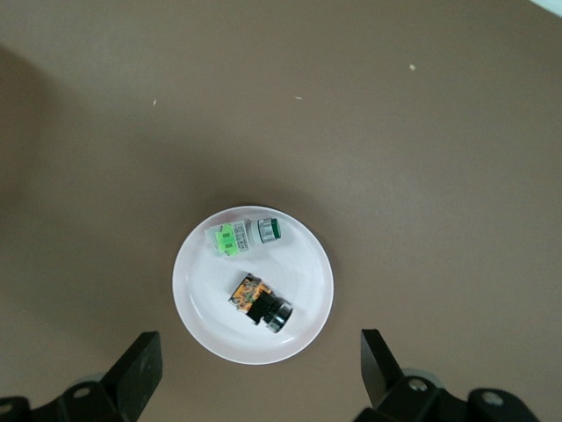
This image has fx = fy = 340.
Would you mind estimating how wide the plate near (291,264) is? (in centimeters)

18.5

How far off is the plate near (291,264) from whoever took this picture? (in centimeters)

39.5

